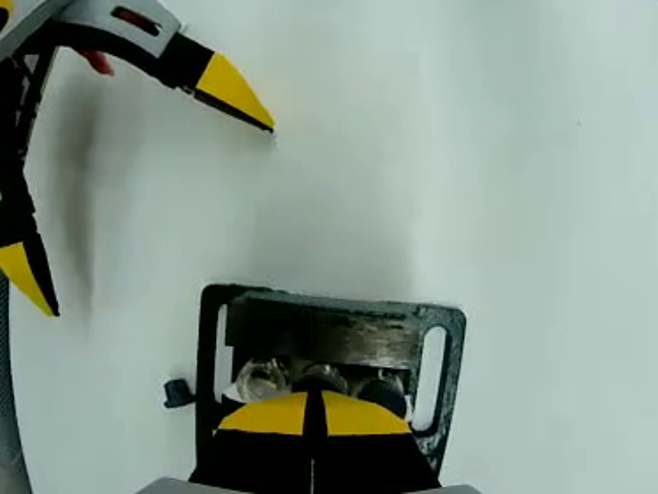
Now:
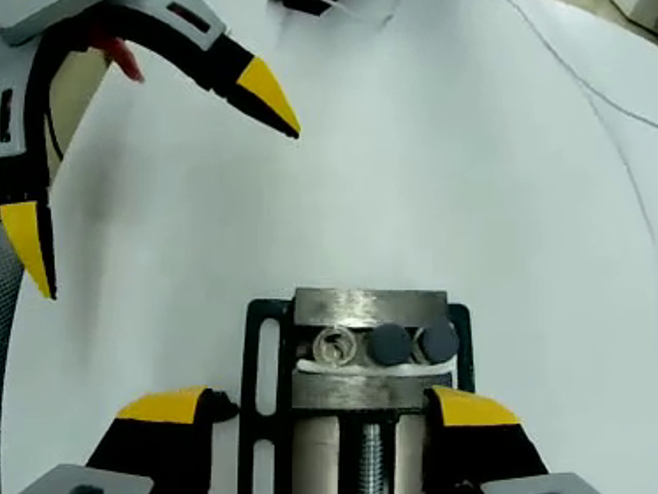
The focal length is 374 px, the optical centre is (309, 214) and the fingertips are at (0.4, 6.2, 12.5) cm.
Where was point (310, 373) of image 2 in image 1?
[240, 400]
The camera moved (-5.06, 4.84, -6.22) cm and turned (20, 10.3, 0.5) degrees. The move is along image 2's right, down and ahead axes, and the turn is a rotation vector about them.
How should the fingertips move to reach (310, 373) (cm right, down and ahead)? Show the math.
Match in image 1: (240, 400)
Lens distortion: large, but it has little effect on this depth
Without the rotation = (240, 400) rotated by (-20, -10.3, -0.5) degrees = (135, 630)
Parallax in y = 630 - 373 = 257 px
Pixels from centre = 630 - 214 = 416 px
Depth = (focal length * move down - pixels from centre * move ahead) / parallax = (374 * 4.84 - 416 * (-6.22)) / 257 = (1810.16 - (-2587.52)) / 257 = 4397.68 / 257 = 17.1 cm
Right of the camera ≈ 0.0 cm
Down from the camera ≈ 7.7 cm
From the fingertips = (right, down, depth) - fingertips = (0.0, 7.7, 17.1) - (0.4, 6.2, 12.5) = (-0.4, 1.5, 4.6) cm
If I closed now, would that point be between the fingertips? no
